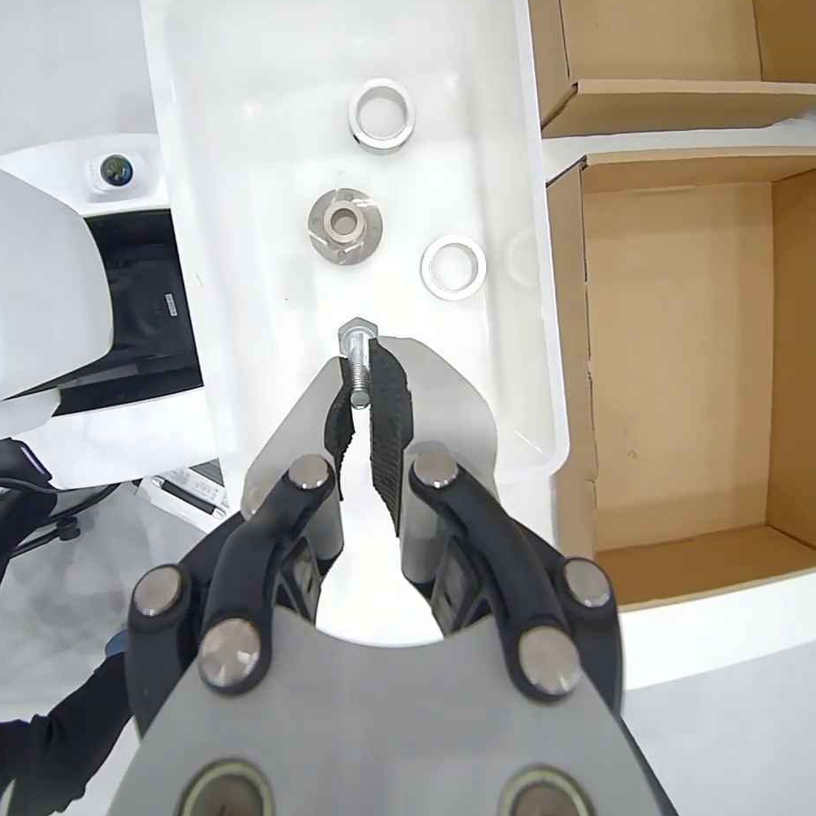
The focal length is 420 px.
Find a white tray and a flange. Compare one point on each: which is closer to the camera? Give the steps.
White tray: pixel (533, 211), depth ≈ 23.6 cm
Flange: pixel (346, 225), depth ≈ 30.6 cm
Compare the depths: 23.6 < 30.6
Answer: white tray
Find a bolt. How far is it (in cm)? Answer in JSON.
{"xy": [359, 350], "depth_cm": 13.0}
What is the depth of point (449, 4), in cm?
30.3
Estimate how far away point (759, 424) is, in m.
0.353
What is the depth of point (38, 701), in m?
1.156
